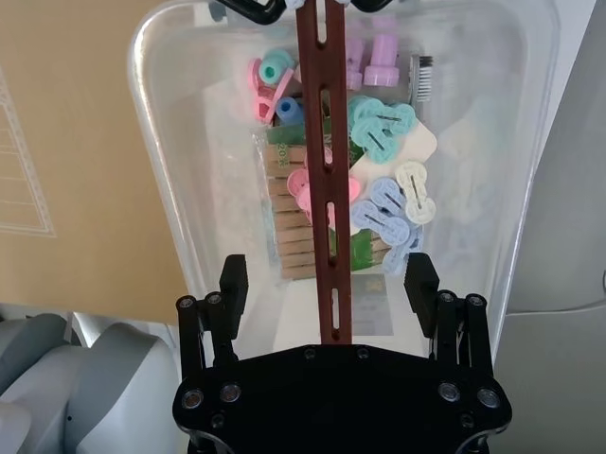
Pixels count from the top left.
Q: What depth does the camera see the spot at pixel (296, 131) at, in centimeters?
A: 31.2
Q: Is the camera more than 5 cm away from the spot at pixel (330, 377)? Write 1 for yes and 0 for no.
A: 1
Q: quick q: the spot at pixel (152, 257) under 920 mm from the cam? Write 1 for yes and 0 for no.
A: 1
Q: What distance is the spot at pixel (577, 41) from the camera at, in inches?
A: 10.6
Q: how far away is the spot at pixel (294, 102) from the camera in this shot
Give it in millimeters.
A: 298
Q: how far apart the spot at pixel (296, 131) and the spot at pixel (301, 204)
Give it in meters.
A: 0.063
